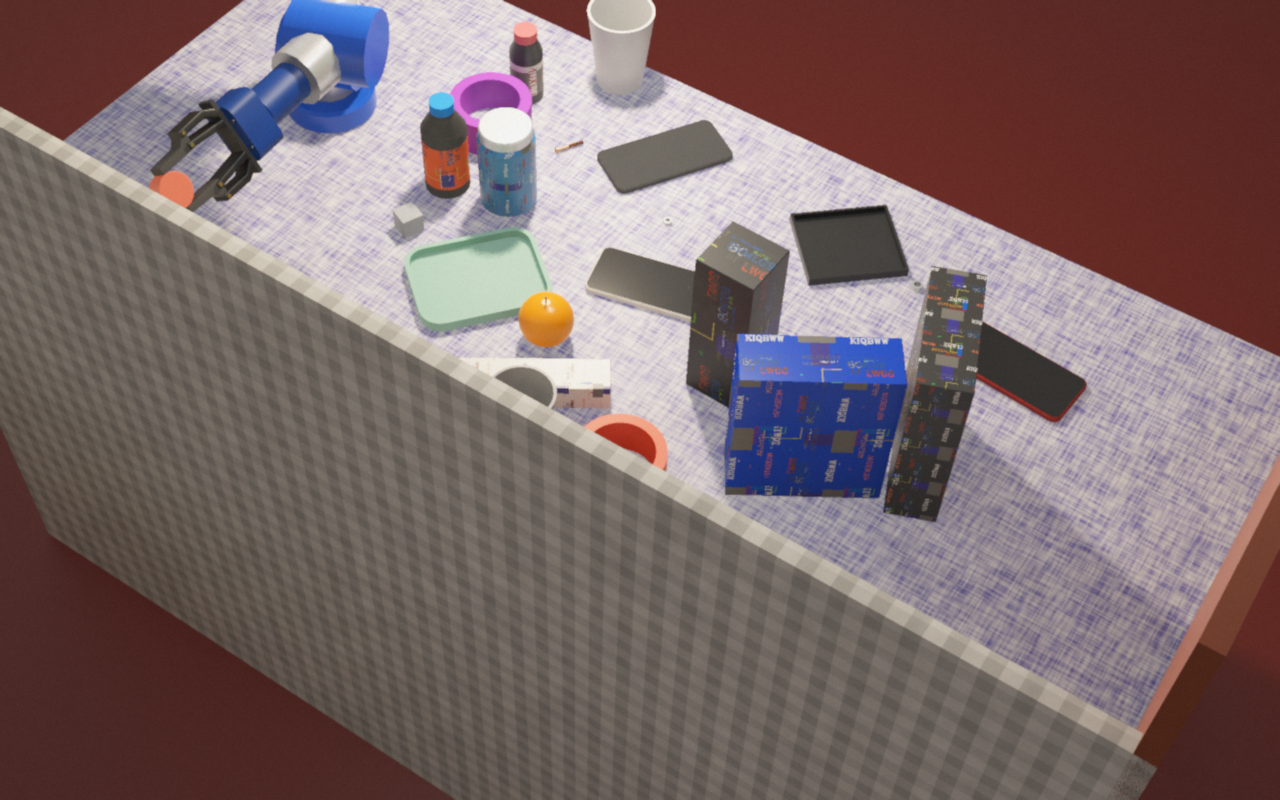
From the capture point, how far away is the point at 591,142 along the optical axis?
212.4cm

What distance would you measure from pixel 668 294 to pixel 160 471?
0.656 meters

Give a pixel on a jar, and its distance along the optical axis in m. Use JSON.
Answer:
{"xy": [507, 162], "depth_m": 1.960}

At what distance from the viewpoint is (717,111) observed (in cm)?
216.6

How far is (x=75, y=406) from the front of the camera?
2050 millimetres

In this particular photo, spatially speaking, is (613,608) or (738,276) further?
(738,276)

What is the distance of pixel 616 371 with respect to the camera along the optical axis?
1895mm

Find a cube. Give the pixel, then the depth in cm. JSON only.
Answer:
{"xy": [408, 220], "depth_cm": 199.4}

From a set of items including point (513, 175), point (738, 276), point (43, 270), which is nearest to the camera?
point (738, 276)

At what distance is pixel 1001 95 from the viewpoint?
123.22 inches

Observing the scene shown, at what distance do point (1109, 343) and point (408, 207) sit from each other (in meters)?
0.842

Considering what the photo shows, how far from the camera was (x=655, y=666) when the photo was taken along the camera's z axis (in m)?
1.624

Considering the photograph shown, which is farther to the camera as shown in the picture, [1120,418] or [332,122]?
[332,122]

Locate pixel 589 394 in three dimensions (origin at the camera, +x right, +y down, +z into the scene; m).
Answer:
(-0.056, -0.006, 1.841)

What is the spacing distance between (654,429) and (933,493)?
11.83 inches

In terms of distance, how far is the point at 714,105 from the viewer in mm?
2173

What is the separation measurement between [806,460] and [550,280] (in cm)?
40.6

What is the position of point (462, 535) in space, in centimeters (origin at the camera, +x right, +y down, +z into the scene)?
(-17.7, 13.5, 167.3)

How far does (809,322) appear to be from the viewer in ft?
6.392
